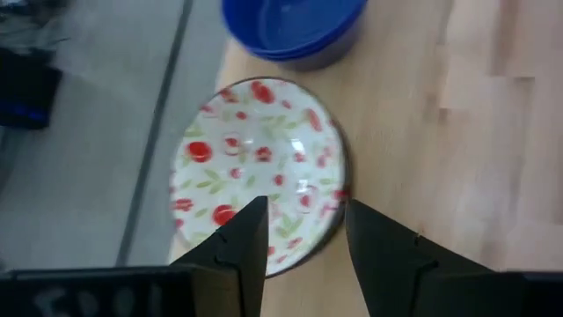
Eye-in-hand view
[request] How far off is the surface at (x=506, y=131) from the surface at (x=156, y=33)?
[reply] 220.2 cm
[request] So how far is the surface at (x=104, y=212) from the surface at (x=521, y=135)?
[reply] 205.2 cm
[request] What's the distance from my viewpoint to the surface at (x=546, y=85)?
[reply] 34.5 cm
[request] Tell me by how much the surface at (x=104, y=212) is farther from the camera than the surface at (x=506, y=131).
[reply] 142.9 cm
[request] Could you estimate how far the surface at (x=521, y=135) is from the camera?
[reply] 34.4 cm
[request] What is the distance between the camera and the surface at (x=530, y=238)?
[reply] 31.8 cm
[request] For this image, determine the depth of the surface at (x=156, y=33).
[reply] 199.5 cm
